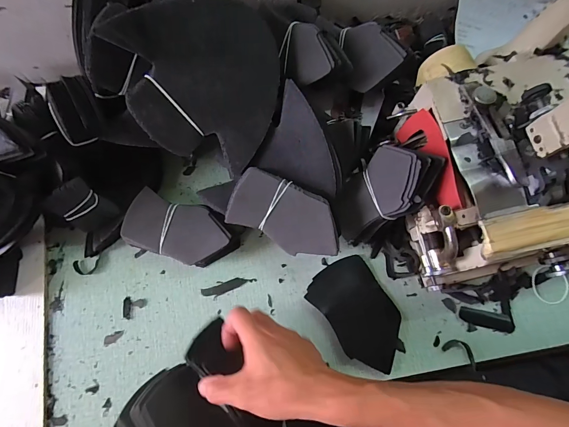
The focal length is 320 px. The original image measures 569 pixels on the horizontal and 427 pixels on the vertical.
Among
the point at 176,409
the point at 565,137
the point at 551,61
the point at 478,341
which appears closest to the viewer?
the point at 565,137

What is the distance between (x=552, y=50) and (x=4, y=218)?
67.7 centimetres

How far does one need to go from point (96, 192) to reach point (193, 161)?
0.141 metres

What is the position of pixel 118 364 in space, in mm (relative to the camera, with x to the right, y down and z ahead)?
(-219, 198, 419)

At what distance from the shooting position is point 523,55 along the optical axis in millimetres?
383

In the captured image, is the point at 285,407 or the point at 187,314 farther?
the point at 187,314

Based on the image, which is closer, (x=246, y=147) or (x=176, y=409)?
(x=176, y=409)

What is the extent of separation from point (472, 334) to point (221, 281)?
0.349m

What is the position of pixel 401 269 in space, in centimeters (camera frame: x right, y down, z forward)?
(16.7, 8.0, 45.3)

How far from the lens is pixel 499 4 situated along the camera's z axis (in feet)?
1.688

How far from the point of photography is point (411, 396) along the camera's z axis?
26.0 centimetres

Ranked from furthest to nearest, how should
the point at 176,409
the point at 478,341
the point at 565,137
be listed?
the point at 478,341 > the point at 176,409 > the point at 565,137

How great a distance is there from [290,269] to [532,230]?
0.283 metres

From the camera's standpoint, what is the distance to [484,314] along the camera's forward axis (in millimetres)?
432

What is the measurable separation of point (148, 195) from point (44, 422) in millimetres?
307

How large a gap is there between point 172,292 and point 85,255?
13.3 centimetres

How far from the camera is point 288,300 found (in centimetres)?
44.4

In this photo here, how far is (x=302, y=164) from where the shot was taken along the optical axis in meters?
0.413

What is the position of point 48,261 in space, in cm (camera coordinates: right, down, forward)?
(-33.4, 6.7, 45.0)

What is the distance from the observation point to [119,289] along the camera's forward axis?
1.457 ft

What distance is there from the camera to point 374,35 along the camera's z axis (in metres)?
0.408

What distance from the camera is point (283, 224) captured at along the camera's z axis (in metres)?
0.403

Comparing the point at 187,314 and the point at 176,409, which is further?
the point at 187,314
